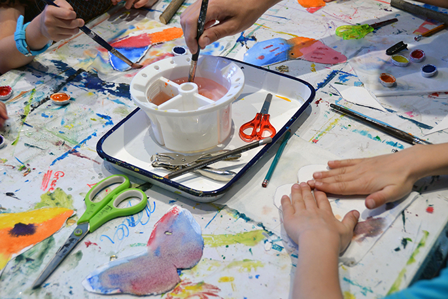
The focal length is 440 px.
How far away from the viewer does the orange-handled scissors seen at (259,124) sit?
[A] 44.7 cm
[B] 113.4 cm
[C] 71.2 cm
[C]
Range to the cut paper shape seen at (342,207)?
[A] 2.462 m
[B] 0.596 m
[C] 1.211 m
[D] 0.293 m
[B]
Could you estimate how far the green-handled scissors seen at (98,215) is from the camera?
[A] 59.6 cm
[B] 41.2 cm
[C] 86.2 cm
[A]
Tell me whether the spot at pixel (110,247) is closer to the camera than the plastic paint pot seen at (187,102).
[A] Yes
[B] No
[A]
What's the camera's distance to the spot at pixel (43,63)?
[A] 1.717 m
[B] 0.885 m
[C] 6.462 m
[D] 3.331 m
[B]
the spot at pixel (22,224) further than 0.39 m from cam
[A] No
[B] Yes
[B]
